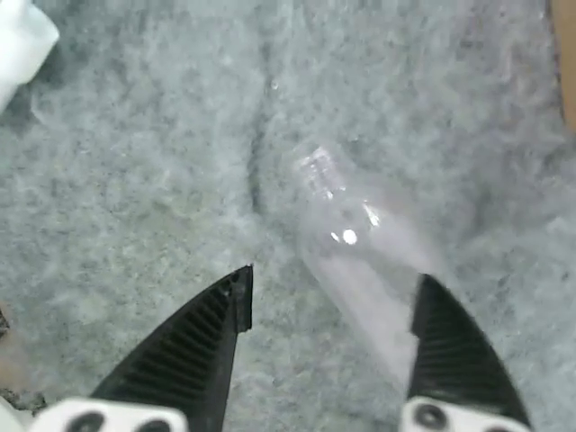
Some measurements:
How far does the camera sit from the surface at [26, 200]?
5.9 in
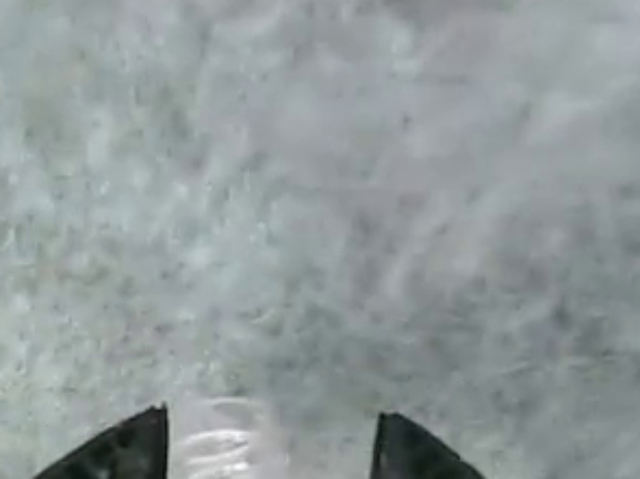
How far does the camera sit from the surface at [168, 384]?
6.0 in
